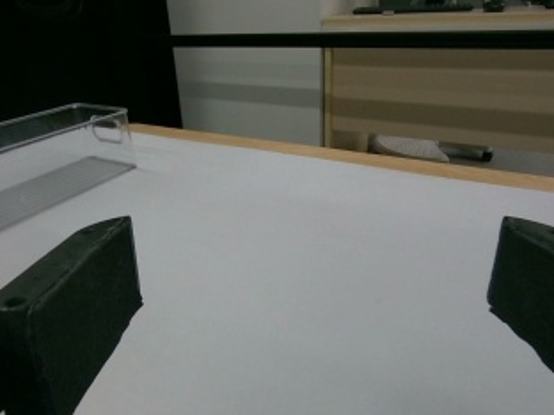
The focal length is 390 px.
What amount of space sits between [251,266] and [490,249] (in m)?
0.185

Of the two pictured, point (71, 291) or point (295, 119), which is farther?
point (295, 119)

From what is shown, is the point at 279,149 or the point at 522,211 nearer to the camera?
the point at 522,211

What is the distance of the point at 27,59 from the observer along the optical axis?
3.283 feet

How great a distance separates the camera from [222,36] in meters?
1.304

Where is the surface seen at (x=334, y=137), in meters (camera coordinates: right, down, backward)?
(0.247, -0.300, -1.649)

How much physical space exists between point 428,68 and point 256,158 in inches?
42.83

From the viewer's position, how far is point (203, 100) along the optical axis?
182.1 cm

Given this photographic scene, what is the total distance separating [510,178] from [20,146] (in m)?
0.529

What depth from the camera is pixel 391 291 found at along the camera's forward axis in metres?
0.260

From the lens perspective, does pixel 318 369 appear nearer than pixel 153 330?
Yes

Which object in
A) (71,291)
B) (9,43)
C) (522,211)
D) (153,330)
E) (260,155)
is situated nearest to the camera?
(71,291)

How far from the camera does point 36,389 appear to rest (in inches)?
2.38

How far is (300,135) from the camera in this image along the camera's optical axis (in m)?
1.653

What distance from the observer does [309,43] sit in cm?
117.6

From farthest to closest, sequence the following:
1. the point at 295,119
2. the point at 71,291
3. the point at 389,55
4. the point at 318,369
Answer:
the point at 295,119, the point at 389,55, the point at 318,369, the point at 71,291

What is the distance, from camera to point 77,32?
1.125 meters

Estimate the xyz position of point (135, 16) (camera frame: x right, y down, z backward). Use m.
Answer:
(-0.488, -0.661, -1.330)

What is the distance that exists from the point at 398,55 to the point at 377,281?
4.231 ft

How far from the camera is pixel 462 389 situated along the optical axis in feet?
0.631

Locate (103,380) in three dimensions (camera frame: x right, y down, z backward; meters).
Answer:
(-0.093, 0.093, -0.207)

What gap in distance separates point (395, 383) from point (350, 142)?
168.6 centimetres

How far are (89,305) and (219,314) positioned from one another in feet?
0.599
